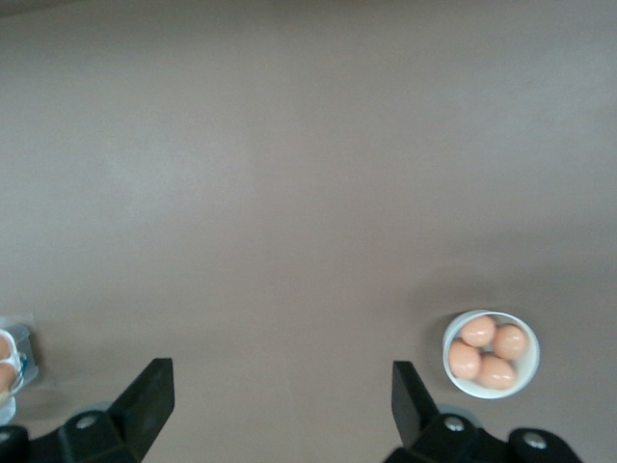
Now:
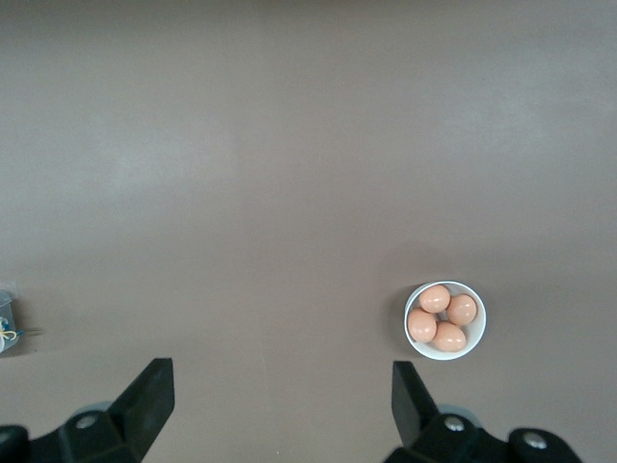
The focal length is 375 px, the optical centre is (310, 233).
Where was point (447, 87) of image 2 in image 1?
[488, 93]
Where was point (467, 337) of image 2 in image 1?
[516, 373]
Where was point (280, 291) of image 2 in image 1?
[306, 322]
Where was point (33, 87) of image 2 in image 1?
[43, 112]
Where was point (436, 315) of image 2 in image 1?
[480, 349]
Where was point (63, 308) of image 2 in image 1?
[80, 340]
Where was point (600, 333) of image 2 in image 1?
out of view
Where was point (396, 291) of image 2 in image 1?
[434, 320]
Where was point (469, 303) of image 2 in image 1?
[517, 335]
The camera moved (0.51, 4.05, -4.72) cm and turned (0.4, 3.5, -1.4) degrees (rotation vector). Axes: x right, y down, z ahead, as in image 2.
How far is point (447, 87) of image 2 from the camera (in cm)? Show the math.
Match in image 1: (488, 93)
Lens distortion: small
Corrected for the turn = (488, 93) rotated by (-0.4, -3.5, 1.4) degrees = (463, 104)
Parallax in y = 104 - 87 = 17 px
Pixels from centre = 104 - 233 = -129 px
Depth = (focal length · move down - pixels from centre · move ahead) / parallax = (375 · 4.05 - (-129) · (-4.72)) / 17 = (1518.75 - 608.88) / 17 = 909.87 / 17 = 53.5 cm
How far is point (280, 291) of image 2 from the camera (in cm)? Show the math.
Match in image 1: (306, 322)
Lens distortion: small
Corrected for the turn = (306, 322) rotated by (-0.4, -3.5, 1.4) degrees = (281, 325)
Parallax in y = 325 - 291 = 34 px
Pixels from centre = 325 - 233 = 92 px
Depth = (focal length · move down - pixels from centre · move ahead) / parallax = (375 · 4.05 - 92 · (-4.72)) / 34 = (1518.75 - (-434.24)) / 34 = 1952.99 / 34 = 57.4 cm
